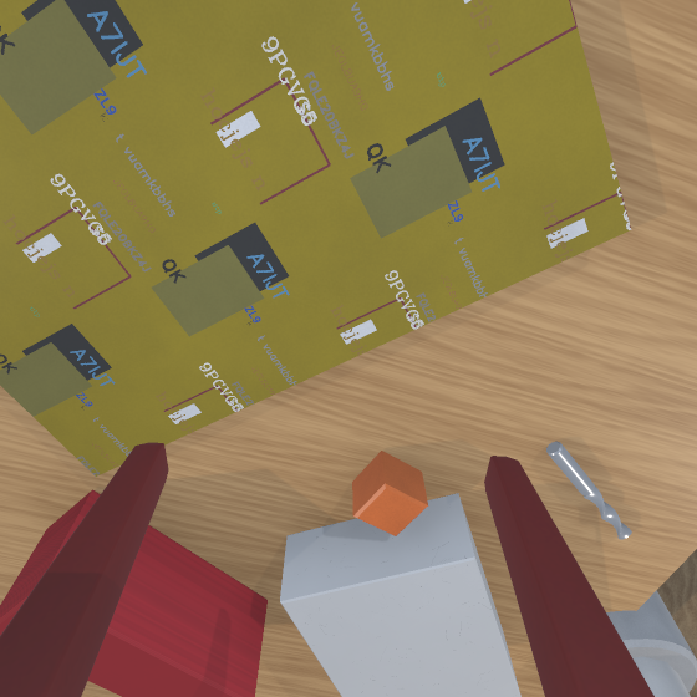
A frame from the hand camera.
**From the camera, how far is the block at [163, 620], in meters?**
0.24 meters

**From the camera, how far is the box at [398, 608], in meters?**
0.24 meters

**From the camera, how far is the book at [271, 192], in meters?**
0.18 meters

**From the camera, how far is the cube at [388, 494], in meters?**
0.23 meters

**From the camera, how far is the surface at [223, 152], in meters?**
0.17 meters

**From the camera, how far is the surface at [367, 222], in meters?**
0.18 meters

